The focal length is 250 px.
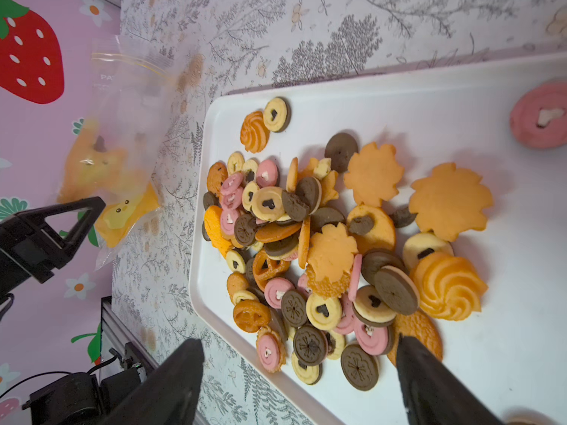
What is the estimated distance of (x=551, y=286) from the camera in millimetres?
128

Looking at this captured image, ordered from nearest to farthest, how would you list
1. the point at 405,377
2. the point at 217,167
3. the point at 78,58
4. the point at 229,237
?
the point at 405,377 < the point at 229,237 < the point at 217,167 < the point at 78,58

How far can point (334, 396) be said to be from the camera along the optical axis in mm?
219

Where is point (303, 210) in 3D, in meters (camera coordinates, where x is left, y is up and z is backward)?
(-0.016, 0.002, -0.198)

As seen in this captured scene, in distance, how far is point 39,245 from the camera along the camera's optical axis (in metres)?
0.29

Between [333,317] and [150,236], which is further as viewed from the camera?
[150,236]

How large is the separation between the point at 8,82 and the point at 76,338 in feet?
1.88

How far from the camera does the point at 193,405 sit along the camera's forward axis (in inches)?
3.67

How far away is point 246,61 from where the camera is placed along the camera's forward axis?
30.6 cm

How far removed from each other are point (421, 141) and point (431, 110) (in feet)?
0.07

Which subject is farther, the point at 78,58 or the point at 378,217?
the point at 78,58

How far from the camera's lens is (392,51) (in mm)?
187

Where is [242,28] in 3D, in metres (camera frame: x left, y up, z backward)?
(0.049, 0.210, -0.312)

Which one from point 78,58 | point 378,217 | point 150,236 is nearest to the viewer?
point 378,217

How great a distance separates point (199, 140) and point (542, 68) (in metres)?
0.37

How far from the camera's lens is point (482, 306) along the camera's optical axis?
147mm

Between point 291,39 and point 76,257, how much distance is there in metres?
0.72

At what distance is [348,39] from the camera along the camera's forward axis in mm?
213

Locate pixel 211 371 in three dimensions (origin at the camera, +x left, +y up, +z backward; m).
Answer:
(0.098, -0.206, -0.358)

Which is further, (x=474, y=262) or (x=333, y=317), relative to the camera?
(x=333, y=317)

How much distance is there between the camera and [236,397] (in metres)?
0.32

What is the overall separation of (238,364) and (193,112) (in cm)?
33.6

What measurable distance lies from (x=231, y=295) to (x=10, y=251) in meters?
0.23
